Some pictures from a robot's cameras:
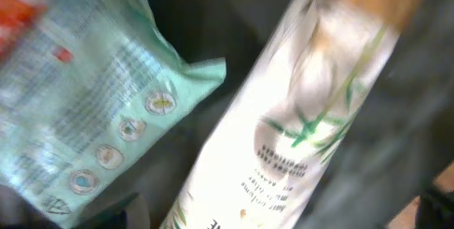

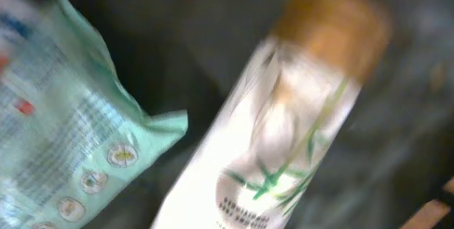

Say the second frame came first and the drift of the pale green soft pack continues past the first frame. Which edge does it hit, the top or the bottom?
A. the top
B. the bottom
A
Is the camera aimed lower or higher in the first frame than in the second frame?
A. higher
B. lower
B
